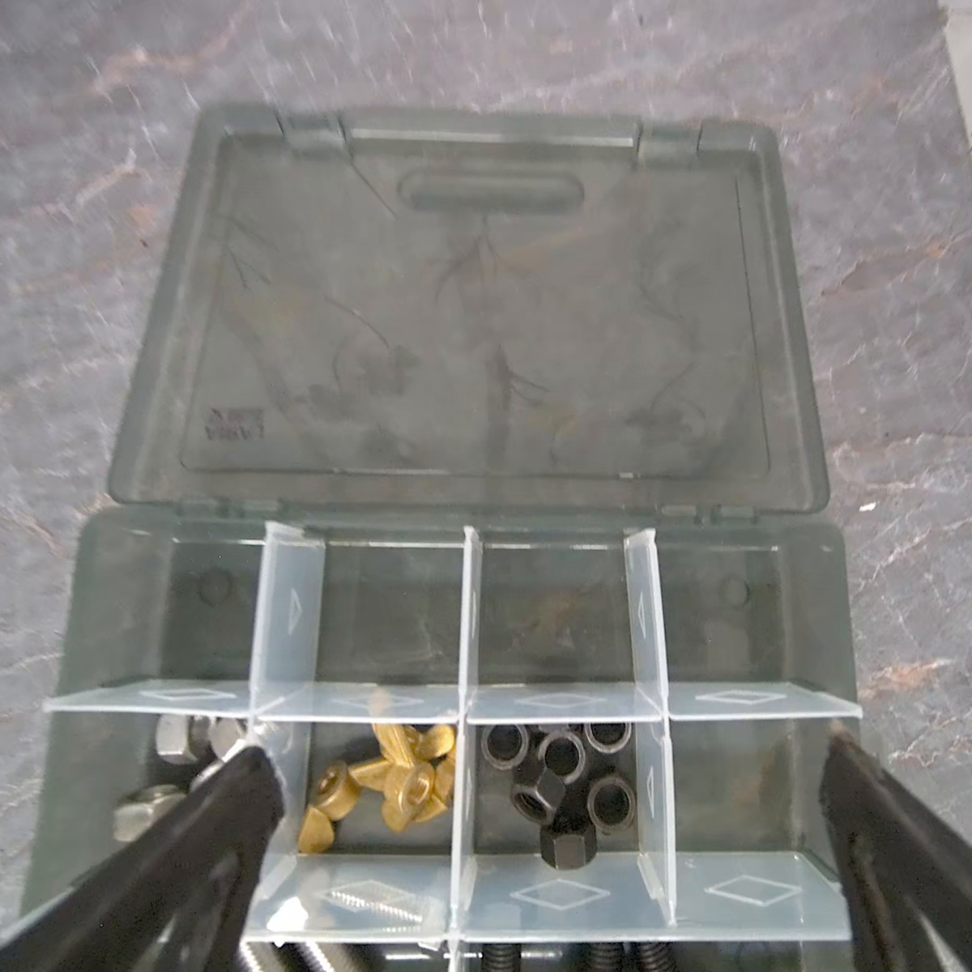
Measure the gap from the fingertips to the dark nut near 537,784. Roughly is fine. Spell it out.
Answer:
fourteen centimetres
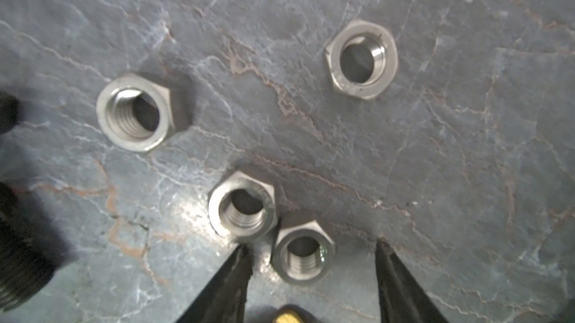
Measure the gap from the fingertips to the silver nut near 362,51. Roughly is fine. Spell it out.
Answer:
eight centimetres
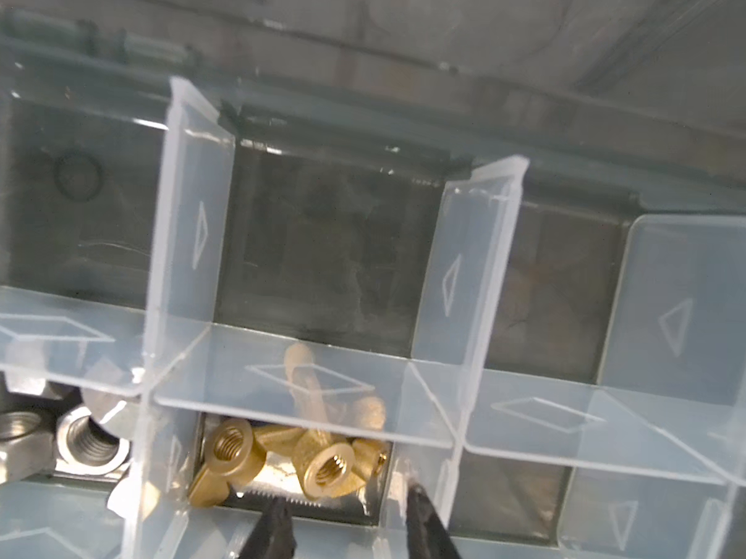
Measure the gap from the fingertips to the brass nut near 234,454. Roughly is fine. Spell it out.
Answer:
six centimetres
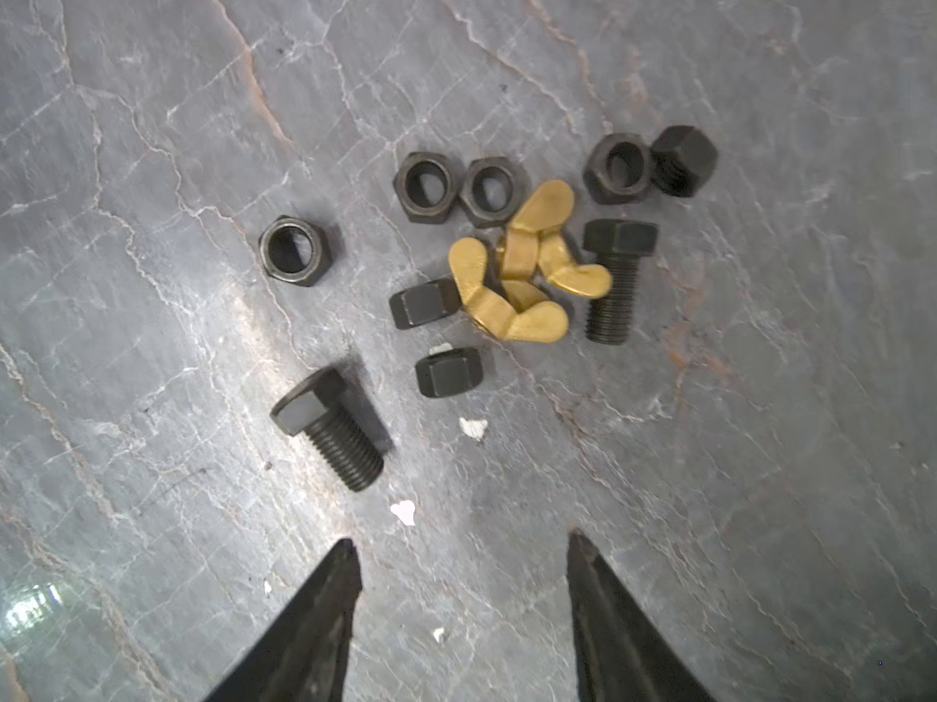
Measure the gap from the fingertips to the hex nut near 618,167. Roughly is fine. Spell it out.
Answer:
fourteen centimetres
